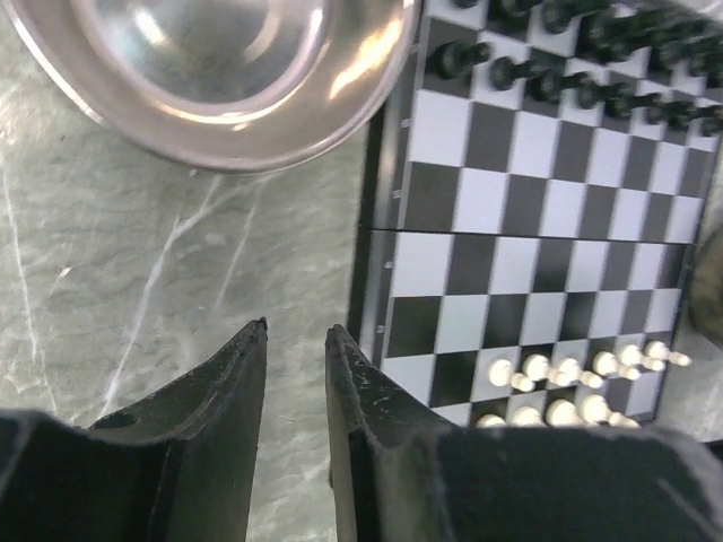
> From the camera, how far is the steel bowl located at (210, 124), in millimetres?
186 millimetres
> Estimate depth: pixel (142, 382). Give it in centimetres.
20.0 centimetres
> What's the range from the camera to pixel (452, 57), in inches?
8.7 inches
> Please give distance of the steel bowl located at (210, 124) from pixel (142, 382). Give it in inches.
4.4 inches
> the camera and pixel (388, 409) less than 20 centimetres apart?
yes
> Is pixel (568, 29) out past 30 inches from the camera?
no
